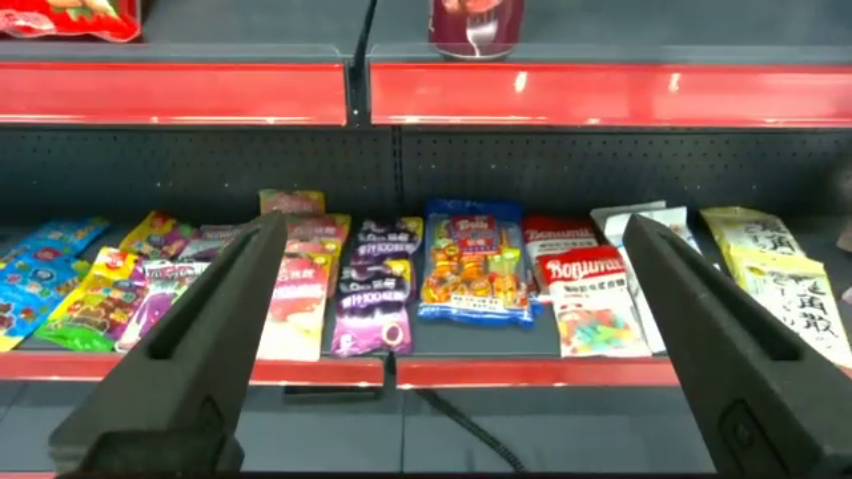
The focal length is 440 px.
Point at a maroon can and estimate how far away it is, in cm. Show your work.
Pixel: (474, 25)
Endpoints: (429, 29), (519, 29)
Apparent size = 519 - 429 = 90 px
Real size ≈ 6.0 cm
Distance = focal length · real size / apparent size = 440 · 6.0 / 90 = 29.3 cm
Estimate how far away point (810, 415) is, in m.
0.07
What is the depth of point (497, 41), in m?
0.28
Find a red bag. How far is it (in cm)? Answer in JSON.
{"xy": [104, 19], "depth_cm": 30.9}
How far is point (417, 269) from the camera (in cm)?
68.8
